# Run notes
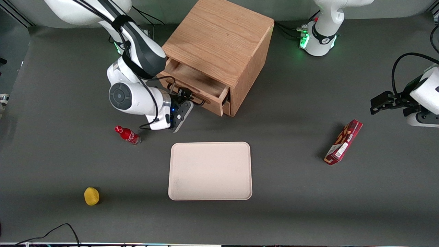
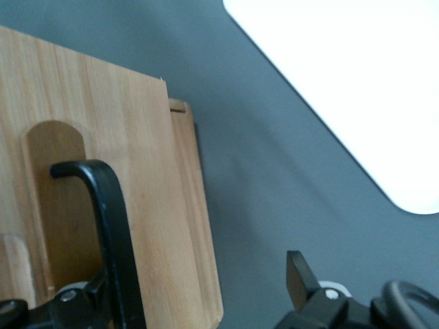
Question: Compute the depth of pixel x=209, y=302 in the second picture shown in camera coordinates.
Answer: 37.5 cm

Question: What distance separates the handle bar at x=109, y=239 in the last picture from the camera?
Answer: 11.1 cm

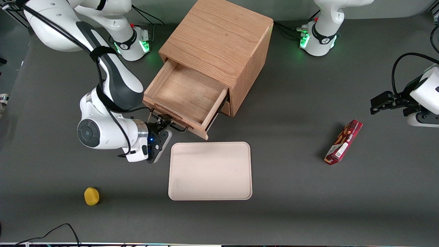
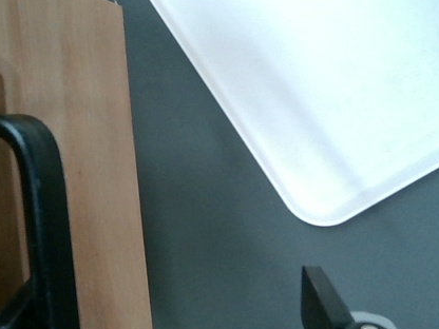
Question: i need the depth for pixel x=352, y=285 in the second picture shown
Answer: 33.2 cm

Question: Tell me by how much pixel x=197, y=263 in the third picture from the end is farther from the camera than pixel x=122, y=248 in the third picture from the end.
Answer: 24.3 cm

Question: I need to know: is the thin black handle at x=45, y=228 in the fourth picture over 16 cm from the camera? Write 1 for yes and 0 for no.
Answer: 0

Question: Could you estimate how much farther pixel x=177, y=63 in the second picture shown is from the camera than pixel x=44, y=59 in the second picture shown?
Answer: 26.5 cm

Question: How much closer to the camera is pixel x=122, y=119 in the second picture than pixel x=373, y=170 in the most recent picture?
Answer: 14.4 cm

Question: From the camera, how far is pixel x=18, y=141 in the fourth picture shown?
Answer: 12.0 cm

